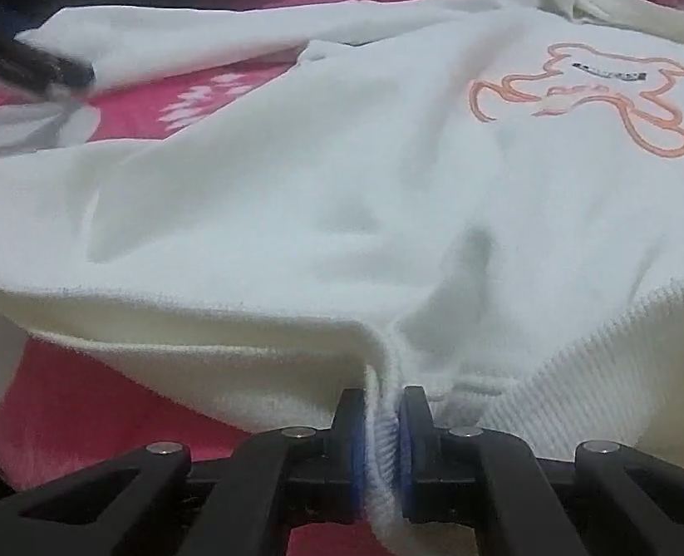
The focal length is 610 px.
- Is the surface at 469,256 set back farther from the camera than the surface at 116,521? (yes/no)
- Yes
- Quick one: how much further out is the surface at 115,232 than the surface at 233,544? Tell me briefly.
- Around 15.1 cm deeper.
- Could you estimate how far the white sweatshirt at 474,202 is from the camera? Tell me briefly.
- I'd say 21.9 cm.
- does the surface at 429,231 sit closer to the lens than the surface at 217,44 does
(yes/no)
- Yes
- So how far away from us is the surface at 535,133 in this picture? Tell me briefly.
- It's 27.5 cm away.
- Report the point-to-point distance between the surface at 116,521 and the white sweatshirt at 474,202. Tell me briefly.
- Looks like 17.6 cm.
